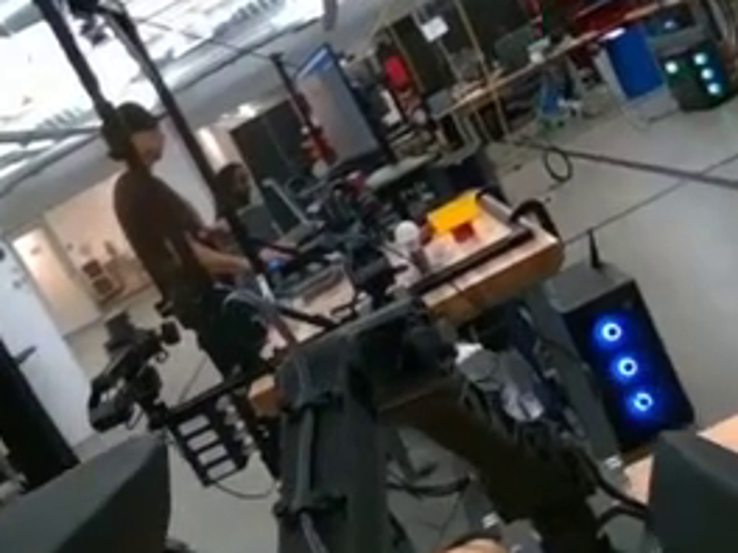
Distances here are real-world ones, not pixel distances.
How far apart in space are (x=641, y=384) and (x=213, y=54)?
3.414 metres

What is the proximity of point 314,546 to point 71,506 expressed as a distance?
327 mm

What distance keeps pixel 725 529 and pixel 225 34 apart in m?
5.289

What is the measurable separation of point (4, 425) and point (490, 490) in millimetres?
398

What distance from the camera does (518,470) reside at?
27.40 inches

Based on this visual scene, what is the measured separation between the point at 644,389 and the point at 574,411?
262 mm

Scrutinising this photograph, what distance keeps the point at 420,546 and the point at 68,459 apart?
1.719 m

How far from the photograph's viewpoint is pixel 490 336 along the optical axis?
2615mm

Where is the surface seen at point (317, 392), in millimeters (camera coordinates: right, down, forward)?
(-27, 61, 473)

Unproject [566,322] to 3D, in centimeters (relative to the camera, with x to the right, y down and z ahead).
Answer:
(54.9, 13.1, 256.4)

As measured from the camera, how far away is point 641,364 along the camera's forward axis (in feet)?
8.510

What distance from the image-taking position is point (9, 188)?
4.866 meters

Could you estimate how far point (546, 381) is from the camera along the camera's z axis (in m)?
2.511

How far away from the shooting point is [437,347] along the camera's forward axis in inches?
20.90

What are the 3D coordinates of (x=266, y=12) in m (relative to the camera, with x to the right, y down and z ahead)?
(-0.575, -1.471, 5.132)

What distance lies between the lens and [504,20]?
5405 millimetres

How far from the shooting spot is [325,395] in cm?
47.1

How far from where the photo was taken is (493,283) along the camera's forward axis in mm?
1976
